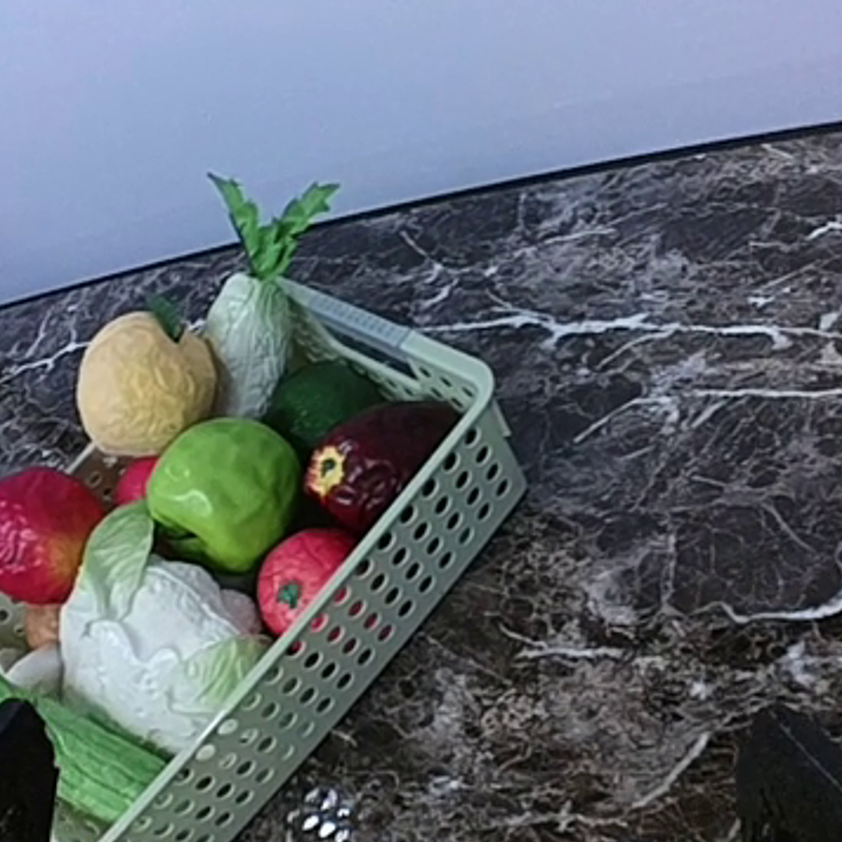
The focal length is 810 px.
which way to nudge the arm for the food at (34, 515), left or right
=> left
From this vantage point, how far off is the basket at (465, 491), in centimetres?
=> 36.4
How far ahead of your fingertips is the food at (34, 515), counting only the way the gripper faces, in centimetres?
=> 23.8
how much do we shift the wrist sideways to center the fingers on the basket
Report lengths in centimetres.
=> 3.2 right
